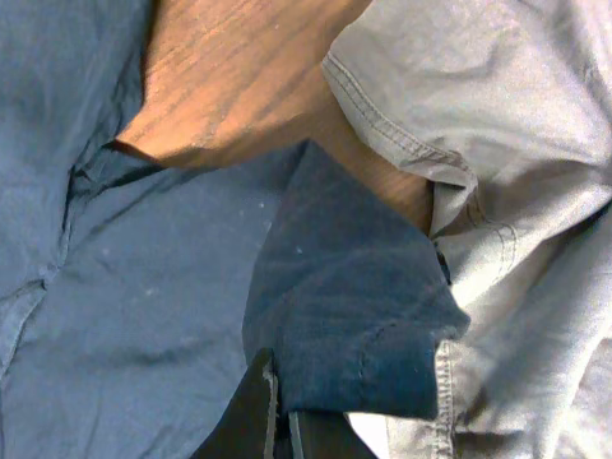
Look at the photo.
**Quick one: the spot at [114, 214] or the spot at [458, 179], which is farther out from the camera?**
The spot at [114, 214]

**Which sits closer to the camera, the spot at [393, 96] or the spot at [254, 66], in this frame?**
The spot at [393, 96]

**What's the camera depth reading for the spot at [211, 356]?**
10.7 inches

